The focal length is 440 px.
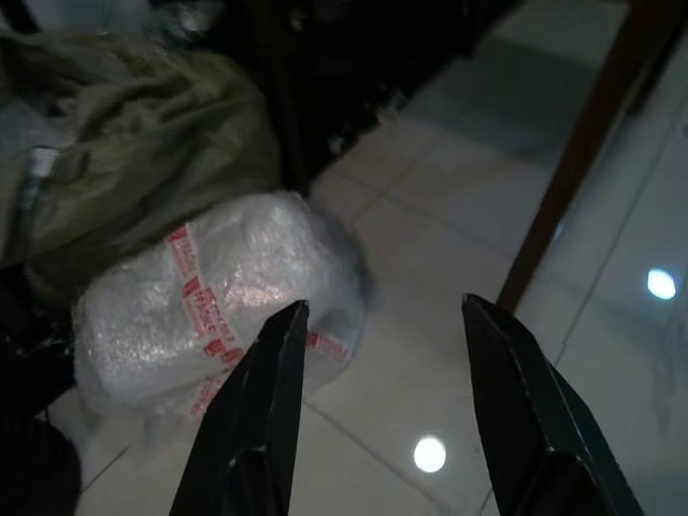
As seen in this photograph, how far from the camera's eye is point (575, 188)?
63.5 centimetres

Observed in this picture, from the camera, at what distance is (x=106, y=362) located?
0.660m

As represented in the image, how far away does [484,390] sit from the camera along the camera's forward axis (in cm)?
9.1

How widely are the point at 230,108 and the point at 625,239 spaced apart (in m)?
0.966

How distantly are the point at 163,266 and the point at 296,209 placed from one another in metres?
0.238

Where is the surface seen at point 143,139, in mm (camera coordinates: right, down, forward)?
(-309, -177, 656)

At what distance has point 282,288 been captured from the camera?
69.1cm

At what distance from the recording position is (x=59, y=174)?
616 millimetres

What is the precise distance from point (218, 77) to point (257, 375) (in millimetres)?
865

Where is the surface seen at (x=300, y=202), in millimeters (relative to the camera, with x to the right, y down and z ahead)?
(-88, -98, 792)

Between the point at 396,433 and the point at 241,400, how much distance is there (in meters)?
0.804

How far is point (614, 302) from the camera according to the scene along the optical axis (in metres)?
0.963

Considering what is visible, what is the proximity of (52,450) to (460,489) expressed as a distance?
74.7 cm

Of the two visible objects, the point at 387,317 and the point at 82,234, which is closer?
the point at 82,234

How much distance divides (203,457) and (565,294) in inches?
41.21

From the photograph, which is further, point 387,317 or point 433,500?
point 387,317

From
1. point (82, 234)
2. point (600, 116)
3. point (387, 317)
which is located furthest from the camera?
point (387, 317)

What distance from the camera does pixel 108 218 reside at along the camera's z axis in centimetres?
66.6

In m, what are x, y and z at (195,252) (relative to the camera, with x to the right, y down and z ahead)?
(-0.255, -0.008, 0.725)

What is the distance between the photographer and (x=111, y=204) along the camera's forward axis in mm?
652

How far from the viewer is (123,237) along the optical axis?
0.724m

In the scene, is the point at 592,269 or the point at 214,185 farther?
the point at 592,269

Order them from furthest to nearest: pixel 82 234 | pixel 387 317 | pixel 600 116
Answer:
1. pixel 387 317
2. pixel 82 234
3. pixel 600 116
